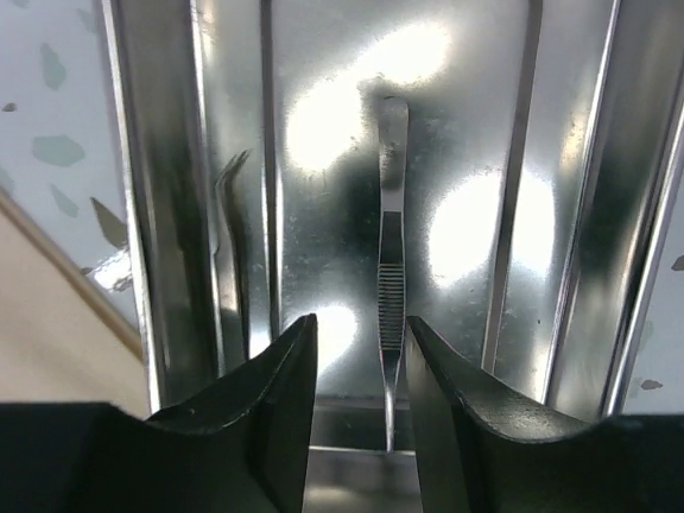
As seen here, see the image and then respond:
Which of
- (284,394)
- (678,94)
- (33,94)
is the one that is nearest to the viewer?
(284,394)

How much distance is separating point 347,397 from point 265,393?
0.424ft

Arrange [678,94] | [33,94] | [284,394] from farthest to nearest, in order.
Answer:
[33,94], [678,94], [284,394]

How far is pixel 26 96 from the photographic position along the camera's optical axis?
0.181 m

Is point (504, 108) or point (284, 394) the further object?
point (504, 108)

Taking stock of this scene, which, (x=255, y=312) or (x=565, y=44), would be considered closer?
(x=565, y=44)

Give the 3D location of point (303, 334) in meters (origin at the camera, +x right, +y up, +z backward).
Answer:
(-0.010, -0.021, -0.125)

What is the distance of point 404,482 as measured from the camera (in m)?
0.203

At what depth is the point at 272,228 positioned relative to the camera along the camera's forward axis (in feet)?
0.616

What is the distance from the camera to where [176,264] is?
0.168 metres

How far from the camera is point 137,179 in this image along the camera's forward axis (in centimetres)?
14.2

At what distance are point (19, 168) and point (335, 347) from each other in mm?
144

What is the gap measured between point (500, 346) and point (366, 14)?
0.454 feet

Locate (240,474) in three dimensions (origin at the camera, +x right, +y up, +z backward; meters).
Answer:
(-0.013, -0.028, -0.061)

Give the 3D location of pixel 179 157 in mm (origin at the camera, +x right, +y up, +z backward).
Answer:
(-57, 35, -169)

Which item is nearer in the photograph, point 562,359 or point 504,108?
point 504,108

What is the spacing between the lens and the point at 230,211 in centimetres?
18.7

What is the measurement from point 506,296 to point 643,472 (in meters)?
0.164

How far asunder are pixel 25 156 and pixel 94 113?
0.112 feet

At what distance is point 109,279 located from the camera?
199 millimetres

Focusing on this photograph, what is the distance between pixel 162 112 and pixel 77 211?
0.067m

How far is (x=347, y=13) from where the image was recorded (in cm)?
16.2

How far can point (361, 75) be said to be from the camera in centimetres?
16.8
